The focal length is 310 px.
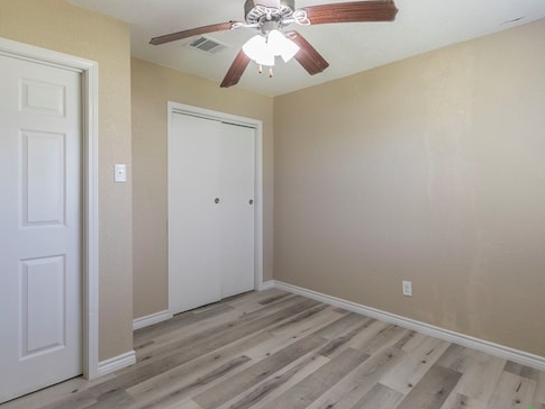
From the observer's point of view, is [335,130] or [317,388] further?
[335,130]

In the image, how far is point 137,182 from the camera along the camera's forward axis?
2673 millimetres

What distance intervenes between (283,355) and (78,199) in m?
1.78

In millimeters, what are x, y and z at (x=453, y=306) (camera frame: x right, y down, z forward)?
(1426, 804, 2542)

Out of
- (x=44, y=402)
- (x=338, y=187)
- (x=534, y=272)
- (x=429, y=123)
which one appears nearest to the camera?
(x=44, y=402)

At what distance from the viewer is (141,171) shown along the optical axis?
269 centimetres

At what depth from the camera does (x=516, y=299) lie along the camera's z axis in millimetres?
2268

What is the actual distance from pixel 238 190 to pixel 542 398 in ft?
9.45

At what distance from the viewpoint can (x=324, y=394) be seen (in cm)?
188

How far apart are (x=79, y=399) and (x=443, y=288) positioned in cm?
266

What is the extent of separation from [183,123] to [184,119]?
0.04 metres

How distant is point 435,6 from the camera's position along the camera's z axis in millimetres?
1936

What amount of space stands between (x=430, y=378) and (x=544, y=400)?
1.88ft

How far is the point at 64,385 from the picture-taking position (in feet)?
6.16

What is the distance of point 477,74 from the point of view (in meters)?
2.36

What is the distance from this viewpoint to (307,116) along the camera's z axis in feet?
11.4

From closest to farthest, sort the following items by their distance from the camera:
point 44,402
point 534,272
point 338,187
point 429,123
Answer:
point 44,402 < point 534,272 < point 429,123 < point 338,187

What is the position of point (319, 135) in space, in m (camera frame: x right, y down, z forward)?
(0.50, -0.74, 3.35)

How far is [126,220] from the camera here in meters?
2.10

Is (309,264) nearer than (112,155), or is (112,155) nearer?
(112,155)

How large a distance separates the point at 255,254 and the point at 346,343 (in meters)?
1.57

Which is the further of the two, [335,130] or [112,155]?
[335,130]

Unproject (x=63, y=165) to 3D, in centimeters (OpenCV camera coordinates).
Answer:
(-130, -24, 188)
